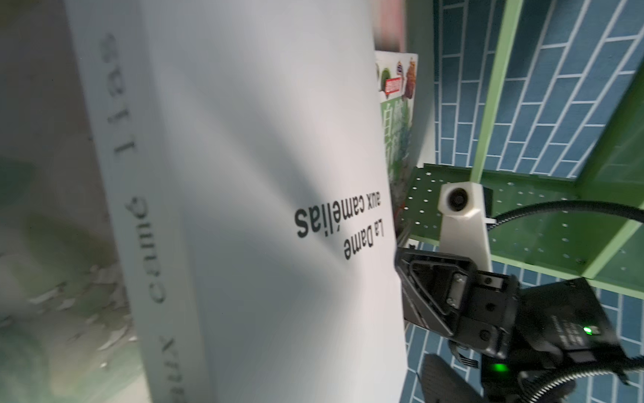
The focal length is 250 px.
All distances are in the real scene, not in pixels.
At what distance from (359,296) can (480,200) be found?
0.167 meters

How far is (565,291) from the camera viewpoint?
21.8 cm

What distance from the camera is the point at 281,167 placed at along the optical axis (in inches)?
3.00

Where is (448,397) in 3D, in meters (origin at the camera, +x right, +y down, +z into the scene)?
(0.038, 0.055, 0.071)

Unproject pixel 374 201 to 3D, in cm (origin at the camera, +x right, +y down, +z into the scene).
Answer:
(3.2, 0.1, 15.4)

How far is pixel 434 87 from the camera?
64.2 cm

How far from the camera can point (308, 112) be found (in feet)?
0.293

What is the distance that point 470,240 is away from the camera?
0.230 metres

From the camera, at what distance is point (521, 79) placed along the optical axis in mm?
556

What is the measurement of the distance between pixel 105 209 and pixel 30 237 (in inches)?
0.90

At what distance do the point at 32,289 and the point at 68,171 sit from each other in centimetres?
4.1

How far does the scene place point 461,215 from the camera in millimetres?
227

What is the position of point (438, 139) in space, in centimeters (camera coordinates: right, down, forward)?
(35.5, -17.2, 77.8)

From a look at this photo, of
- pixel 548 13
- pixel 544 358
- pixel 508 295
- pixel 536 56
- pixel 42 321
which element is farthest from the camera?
pixel 536 56

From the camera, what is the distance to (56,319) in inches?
3.60

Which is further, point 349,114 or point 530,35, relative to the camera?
point 530,35

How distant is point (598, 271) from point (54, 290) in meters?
0.533

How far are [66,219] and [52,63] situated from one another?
0.050 metres

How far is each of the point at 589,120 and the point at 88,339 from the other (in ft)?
2.838

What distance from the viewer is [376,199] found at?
0.517 ft

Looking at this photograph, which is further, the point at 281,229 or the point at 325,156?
the point at 325,156

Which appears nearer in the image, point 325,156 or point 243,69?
point 243,69

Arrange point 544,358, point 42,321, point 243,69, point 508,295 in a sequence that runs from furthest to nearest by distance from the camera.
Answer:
point 544,358 > point 508,295 > point 42,321 > point 243,69
